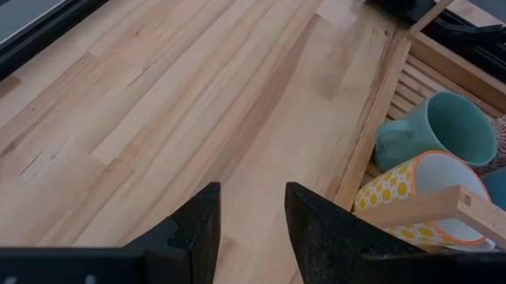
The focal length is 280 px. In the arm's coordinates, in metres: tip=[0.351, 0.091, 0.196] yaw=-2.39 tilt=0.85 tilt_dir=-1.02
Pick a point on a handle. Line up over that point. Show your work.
Handle: at (398, 127)
Spot straight below the gripper: (198, 258)
Gap right in the image: about 0.202 m
Gap up in the image: about 0.129 m
Image right, in the arm's axes = (cos(yaw), sin(yaw)) = (cos(-2.39), sin(-2.39)) = (-0.731, -0.683)
Image up, in the arm's axes = (-sin(yaw), cos(yaw)) = (0.683, -0.731)
Move = gap right * image right + gap up * image up = 0.202 * (-0.731, -0.683) + 0.129 * (0.683, -0.731) = (-0.060, -0.232) m
New position = tip + move = (0.351, 0.091) + (-0.060, -0.232) = (0.291, -0.141) m
Length of the move = sqrt((-0.060)^2 + (-0.232)^2) = 0.240 m
Lined up to begin with (within 0.02 m)? 0.240 >= 0.02, so no
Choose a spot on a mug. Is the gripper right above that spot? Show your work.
Mug: at (444, 125)
Spot straight below the gripper: (198, 258)
Gap right in the image: about 0.286 m
Gap up in the image: about 0.151 m
Image right, in the arm's axes = (cos(yaw), sin(yaw)) = (cos(-2.39), sin(-2.39)) = (-0.731, -0.683)
Image up, in the arm's axes = (-sin(yaw), cos(yaw)) = (0.683, -0.731)
Move = gap right * image right + gap up * image up = 0.286 * (-0.731, -0.683) + 0.151 * (0.683, -0.731) = (-0.106, -0.306) m
New position = tip + move = (0.351, 0.091) + (-0.106, -0.306) = (0.245, -0.215) m
Length of the move = sqrt((-0.106)^2 + (-0.306)^2) = 0.324 m
Lined up (within 0.02 m)? 0.324 >= 0.02, so no
